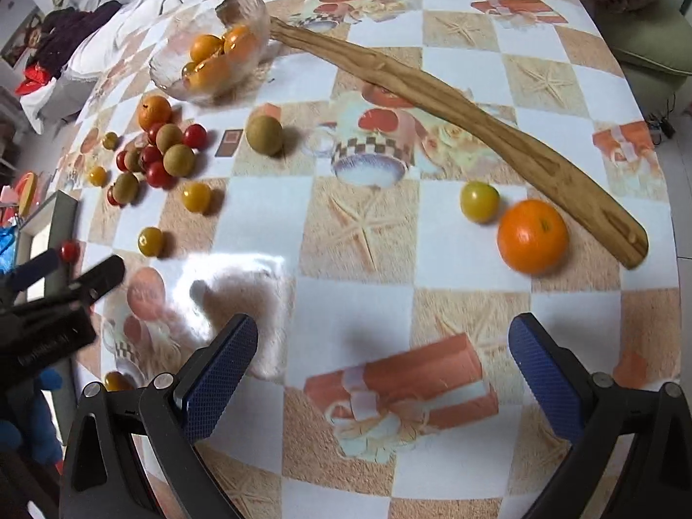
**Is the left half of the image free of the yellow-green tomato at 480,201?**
yes

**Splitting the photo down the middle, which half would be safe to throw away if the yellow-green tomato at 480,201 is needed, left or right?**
left

